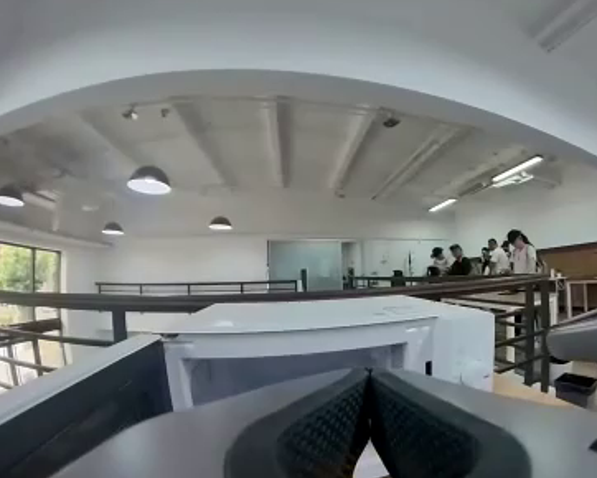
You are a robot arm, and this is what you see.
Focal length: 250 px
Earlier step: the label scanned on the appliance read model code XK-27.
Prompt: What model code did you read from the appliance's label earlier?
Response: The model code on the label was XK-27.

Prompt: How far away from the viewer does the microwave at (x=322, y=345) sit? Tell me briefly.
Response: I'd estimate 1 ft.

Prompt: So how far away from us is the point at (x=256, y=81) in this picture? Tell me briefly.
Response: Its depth is about 4 ft.

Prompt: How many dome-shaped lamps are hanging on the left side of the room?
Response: Four

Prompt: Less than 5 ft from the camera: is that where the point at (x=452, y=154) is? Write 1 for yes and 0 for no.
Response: 0

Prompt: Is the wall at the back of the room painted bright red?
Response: No, it's white.

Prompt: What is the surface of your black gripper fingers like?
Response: Textured with a grid-like pattern

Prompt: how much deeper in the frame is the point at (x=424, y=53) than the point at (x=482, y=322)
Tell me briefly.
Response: About 3 ft.

